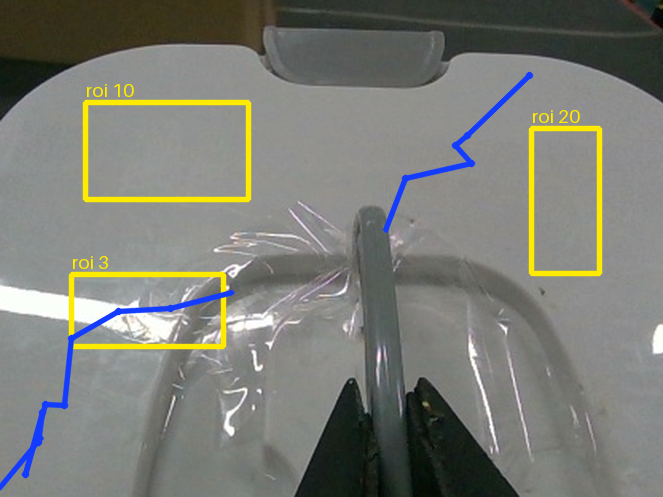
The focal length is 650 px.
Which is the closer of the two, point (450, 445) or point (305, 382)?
point (450, 445)
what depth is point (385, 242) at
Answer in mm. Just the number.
112
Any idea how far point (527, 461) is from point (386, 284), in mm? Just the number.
51
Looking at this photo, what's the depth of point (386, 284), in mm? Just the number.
107
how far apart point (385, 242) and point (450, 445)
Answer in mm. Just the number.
41
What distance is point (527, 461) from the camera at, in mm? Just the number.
126
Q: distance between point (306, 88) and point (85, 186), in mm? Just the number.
75
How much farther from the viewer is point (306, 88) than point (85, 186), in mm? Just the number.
31
